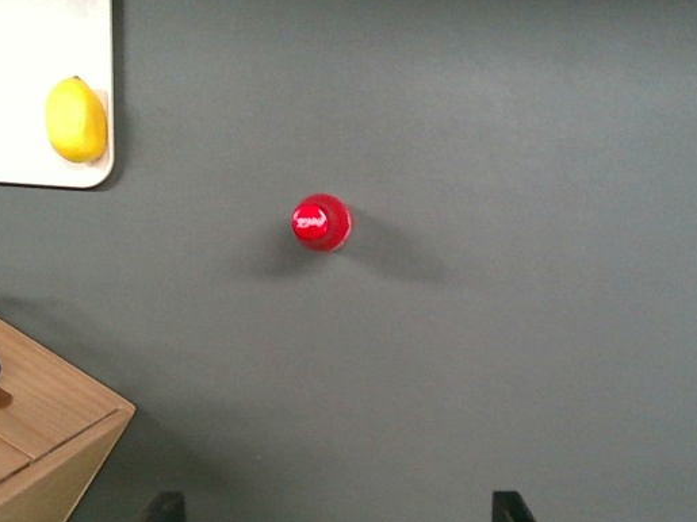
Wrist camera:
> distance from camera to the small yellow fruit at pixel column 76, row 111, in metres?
0.511
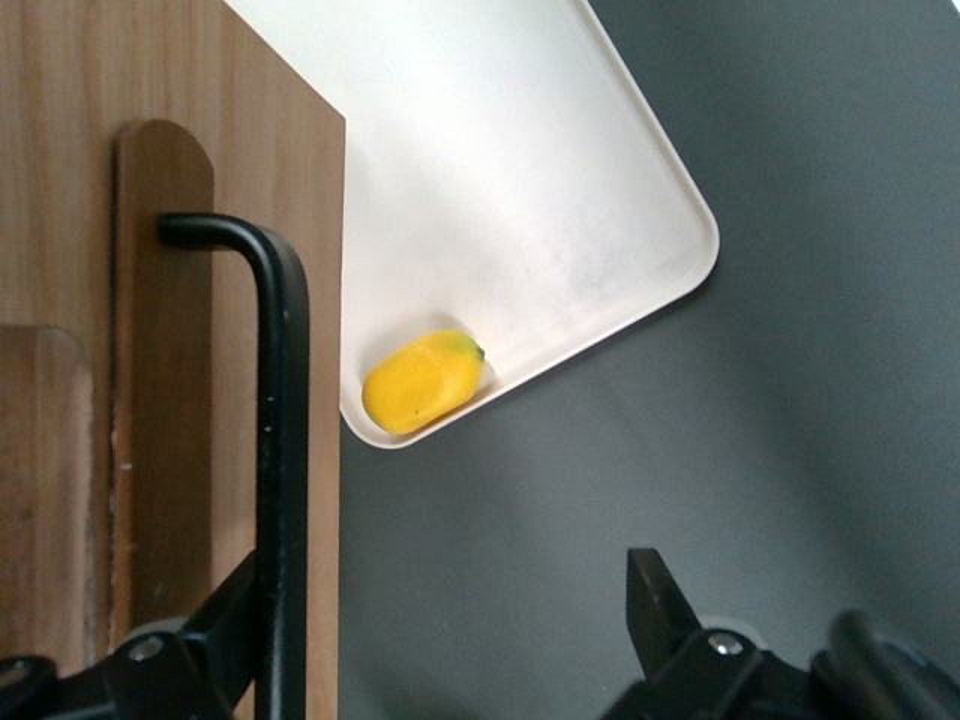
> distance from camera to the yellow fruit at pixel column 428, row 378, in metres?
0.343
